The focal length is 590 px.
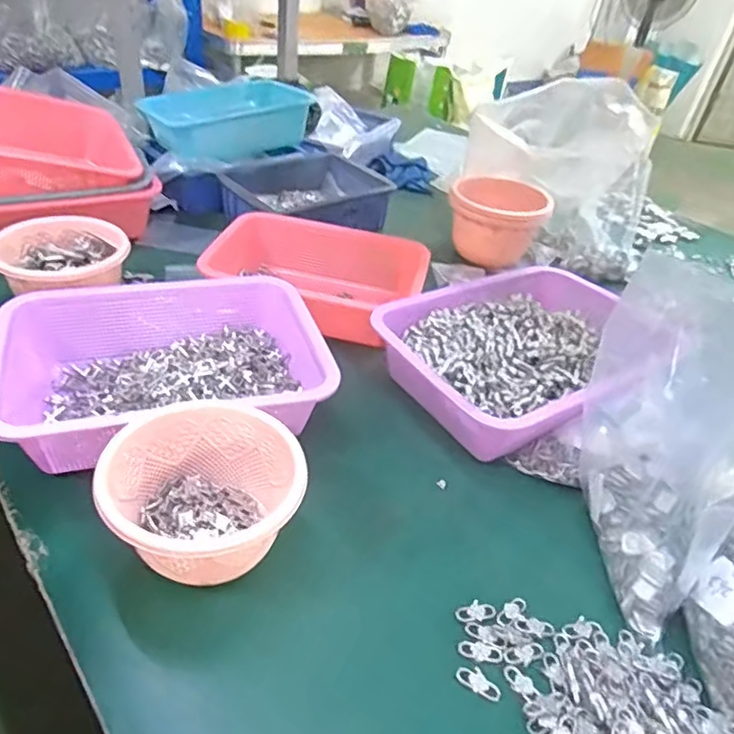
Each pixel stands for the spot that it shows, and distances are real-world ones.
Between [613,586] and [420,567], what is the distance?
15.8cm

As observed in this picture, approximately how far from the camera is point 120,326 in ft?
2.087

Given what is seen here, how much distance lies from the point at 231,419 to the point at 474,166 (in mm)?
641

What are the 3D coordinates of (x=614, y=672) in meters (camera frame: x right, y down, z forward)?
(0.173, 0.215, 0.408)

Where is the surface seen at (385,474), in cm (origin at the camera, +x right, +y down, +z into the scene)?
(1.7, 10.6, 56.3)

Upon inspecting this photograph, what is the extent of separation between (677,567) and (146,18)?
8.871ft

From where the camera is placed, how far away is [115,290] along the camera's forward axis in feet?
2.049

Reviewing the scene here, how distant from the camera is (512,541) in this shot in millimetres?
520

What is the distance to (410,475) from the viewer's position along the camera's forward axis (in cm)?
56.7

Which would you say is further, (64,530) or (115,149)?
(115,149)

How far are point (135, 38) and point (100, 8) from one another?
0.239 metres

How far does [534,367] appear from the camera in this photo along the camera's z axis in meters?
0.625

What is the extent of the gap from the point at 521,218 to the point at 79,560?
2.429 feet

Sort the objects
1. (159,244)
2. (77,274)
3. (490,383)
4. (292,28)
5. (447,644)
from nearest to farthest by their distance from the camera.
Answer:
(447,644) < (490,383) < (77,274) < (159,244) < (292,28)

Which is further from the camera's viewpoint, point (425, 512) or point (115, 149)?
point (115, 149)

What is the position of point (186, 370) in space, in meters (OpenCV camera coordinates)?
(-0.187, 0.004, 0.594)

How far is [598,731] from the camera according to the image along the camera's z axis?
1.246 ft

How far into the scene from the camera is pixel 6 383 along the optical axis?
49.4cm

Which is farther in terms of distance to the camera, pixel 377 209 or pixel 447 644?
pixel 377 209

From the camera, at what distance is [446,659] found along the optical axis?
1.375 feet

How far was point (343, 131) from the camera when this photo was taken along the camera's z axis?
1.285 m

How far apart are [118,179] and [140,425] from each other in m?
0.528

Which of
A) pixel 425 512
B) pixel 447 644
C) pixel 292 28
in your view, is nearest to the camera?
pixel 447 644
